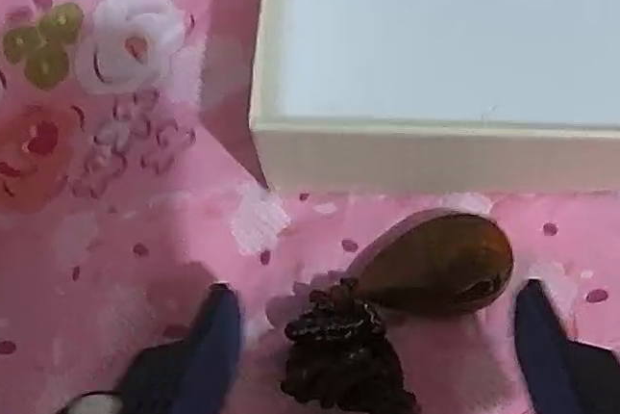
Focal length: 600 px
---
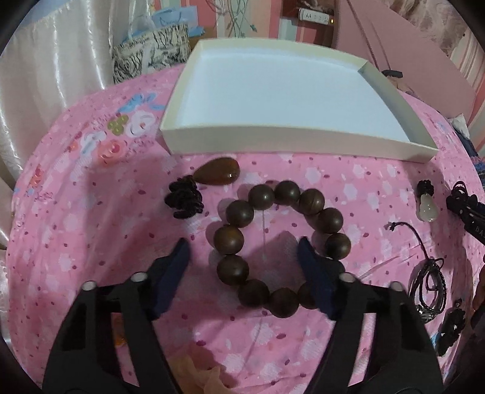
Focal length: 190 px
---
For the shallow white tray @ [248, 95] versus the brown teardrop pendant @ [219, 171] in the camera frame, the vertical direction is up.
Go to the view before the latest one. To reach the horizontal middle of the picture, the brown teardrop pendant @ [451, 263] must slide left.
